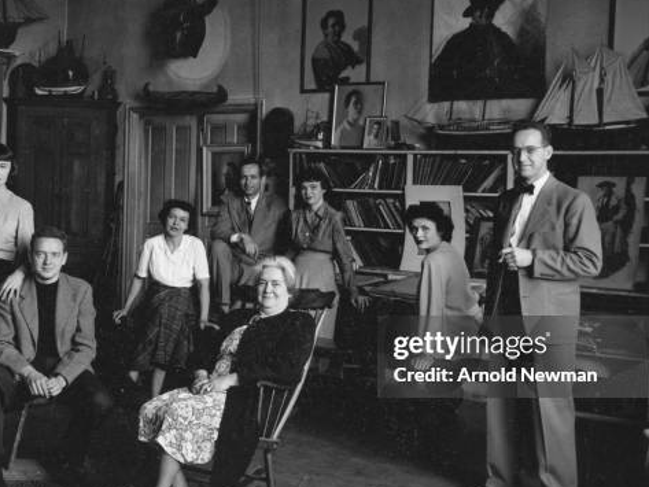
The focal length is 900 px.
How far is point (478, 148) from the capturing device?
7.10 m

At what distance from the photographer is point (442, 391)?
5.47 m

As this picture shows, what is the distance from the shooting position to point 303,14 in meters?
8.14

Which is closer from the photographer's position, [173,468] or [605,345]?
[173,468]

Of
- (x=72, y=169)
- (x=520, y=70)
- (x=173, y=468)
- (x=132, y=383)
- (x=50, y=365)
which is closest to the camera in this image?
(x=173, y=468)

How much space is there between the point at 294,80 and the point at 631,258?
3.54 m

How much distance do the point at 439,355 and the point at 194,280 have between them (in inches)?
65.0

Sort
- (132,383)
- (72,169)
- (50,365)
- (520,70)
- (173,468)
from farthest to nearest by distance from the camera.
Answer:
1. (72,169)
2. (520,70)
3. (132,383)
4. (50,365)
5. (173,468)

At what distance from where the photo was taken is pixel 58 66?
9137 millimetres

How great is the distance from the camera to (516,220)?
4154 millimetres

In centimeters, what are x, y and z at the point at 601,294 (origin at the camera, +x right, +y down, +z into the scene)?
(186, 34, 610)

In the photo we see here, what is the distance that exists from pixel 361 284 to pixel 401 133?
60.9 inches

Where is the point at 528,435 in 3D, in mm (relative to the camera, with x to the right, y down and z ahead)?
(1007, 947, 4461)

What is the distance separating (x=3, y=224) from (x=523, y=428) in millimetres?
2792

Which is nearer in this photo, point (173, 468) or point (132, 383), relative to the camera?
point (173, 468)

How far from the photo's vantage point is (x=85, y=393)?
4.23m

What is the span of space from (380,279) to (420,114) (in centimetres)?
144

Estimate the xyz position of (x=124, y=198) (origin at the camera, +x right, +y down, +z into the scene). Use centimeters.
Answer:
(-209, -47, 939)

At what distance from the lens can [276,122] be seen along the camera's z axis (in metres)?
8.23

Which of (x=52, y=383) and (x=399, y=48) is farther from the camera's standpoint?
(x=399, y=48)

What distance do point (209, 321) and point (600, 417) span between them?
264cm

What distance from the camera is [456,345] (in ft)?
17.5

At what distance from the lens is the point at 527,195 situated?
413 cm
